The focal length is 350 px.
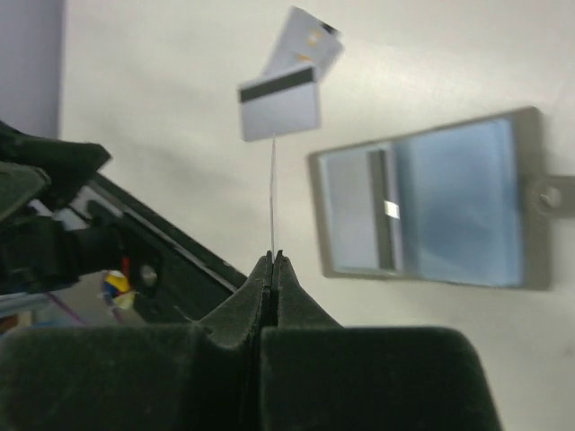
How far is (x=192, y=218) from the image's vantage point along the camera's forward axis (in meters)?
0.400

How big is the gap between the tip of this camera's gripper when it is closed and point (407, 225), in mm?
123

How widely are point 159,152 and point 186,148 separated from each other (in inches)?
2.11

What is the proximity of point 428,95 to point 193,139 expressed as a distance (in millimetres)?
248

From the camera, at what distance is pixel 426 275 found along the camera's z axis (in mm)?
232

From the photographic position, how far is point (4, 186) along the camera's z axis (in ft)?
0.668

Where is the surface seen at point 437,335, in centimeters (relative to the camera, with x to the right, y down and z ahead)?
(1.4, 1.1, 3.3)

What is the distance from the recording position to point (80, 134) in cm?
55.1

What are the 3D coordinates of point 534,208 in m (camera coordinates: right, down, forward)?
(0.138, -0.005, 0.197)

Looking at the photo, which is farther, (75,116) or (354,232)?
(75,116)

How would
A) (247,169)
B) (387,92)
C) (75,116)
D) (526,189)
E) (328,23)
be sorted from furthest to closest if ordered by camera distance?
(75,116), (247,169), (328,23), (387,92), (526,189)

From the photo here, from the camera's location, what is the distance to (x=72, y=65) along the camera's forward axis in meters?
0.541

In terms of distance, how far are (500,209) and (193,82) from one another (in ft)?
1.026

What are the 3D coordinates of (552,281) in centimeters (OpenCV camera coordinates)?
(15.1, 3.7, 20.1)

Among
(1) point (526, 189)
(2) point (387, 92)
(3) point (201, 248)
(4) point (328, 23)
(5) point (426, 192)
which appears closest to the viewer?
(1) point (526, 189)

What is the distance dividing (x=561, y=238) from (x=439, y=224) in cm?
6.4

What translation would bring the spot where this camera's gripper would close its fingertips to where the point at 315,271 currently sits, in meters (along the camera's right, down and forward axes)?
(0.028, 0.027, 0.155)

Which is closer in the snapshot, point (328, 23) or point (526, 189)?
point (526, 189)

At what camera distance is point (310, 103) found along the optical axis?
0.937 ft

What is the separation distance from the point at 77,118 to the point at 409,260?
55.0 cm

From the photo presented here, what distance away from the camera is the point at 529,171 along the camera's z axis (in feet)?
0.646

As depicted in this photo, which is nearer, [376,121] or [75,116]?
[376,121]

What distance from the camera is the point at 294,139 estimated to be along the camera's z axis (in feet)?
0.985

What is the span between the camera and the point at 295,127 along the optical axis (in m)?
0.298

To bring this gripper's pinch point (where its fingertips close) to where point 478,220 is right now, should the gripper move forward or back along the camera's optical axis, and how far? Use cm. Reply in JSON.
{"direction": "forward", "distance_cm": 5.8}

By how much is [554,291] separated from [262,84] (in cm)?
26.5

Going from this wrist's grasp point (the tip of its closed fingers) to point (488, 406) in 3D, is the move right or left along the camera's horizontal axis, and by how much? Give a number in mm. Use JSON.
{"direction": "right", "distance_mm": 23}
